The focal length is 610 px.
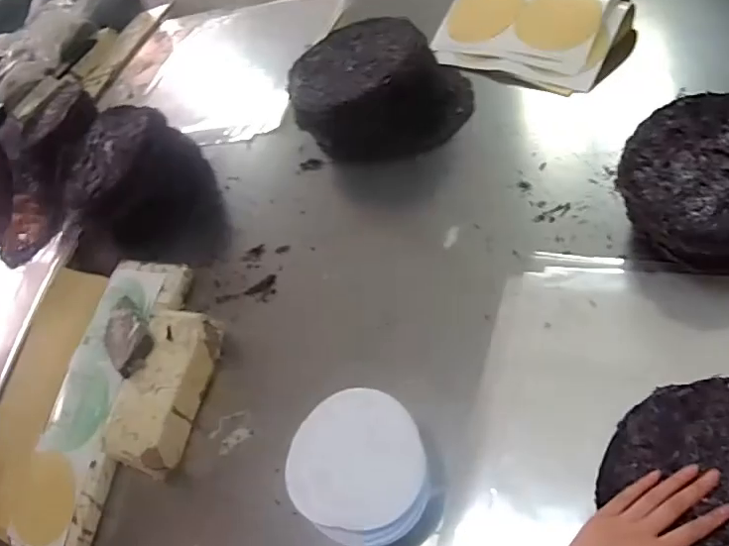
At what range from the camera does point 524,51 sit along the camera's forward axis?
83.8cm

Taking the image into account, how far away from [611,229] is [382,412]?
1.071ft

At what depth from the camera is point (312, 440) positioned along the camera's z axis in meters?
0.587

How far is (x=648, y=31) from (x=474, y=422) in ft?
2.281

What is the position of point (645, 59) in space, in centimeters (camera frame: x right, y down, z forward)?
(42.8, -33.6, 83.4)

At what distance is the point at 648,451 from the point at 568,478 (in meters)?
0.076

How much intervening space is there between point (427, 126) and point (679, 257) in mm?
404

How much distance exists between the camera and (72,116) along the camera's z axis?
3.827 feet

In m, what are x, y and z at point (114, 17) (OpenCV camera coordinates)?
(-0.793, -0.735, 1.620)

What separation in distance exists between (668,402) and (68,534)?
689mm

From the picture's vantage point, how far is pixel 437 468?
558mm

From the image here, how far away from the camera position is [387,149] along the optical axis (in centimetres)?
83.4

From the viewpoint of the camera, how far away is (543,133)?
76.5cm

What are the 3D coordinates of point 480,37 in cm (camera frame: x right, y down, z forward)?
(17.4, -37.2, 90.1)

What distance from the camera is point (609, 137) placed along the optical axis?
73.0 cm

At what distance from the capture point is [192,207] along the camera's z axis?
0.950 meters

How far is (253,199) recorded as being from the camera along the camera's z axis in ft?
2.985
